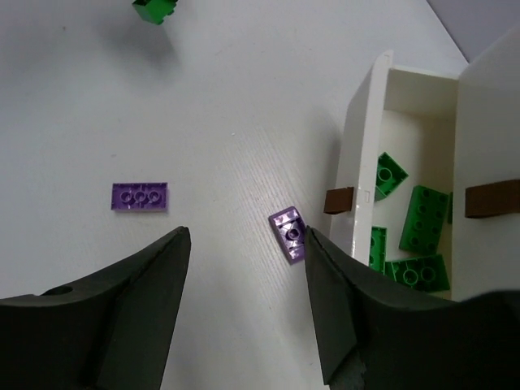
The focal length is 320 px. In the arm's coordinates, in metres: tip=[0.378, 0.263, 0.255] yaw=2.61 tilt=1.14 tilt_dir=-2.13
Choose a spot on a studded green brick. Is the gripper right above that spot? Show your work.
Studded green brick: at (428, 203)
Spot straight below the gripper: (242, 262)
Error right in the picture ≈ 0.177 m
Error up in the picture ≈ 0.052 m
Picture right, in the arm's axes = (cos(yaw), sin(yaw)) = (cos(2.61), sin(2.61)) = (-0.862, 0.507)
Picture up, in the arm's axes = (-sin(yaw), cos(yaw)) = (-0.507, -0.862)
Move = error right × picture right + error up × picture up = 0.177 × (-0.862, 0.507) + 0.052 × (-0.507, -0.862) = (-0.179, 0.045) m
New position = tip + move = (0.378, 0.263) + (-0.179, 0.045) = (0.199, 0.308) m
Length of the move = √((-0.179)² + 0.045²) = 0.185 m
Lined up (within 0.02 m)? 0.185 ≥ 0.02, so no
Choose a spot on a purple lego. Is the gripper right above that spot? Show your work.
Purple lego: at (131, 197)
Spot straight below the gripper: (242, 262)
Error right in the picture ≈ -0.130 m
Error up in the picture ≈ 0.071 m
Picture right, in the arm's axes = (cos(yaw), sin(yaw)) = (cos(2.61), sin(2.61)) = (-0.862, 0.507)
Picture up, in the arm's axes = (-sin(yaw), cos(yaw)) = (-0.507, -0.862)
Move = error right × picture right + error up × picture up = -0.130 × (-0.862, 0.507) + 0.071 × (-0.507, -0.862) = (0.076, -0.127) m
New position = tip + move = (0.378, 0.263) + (0.076, -0.127) = (0.454, 0.136) m
Length of the move = √(0.076² + (-0.127)²) = 0.148 m
Lined up (within 0.02 m)? 0.148 ≥ 0.02, so no
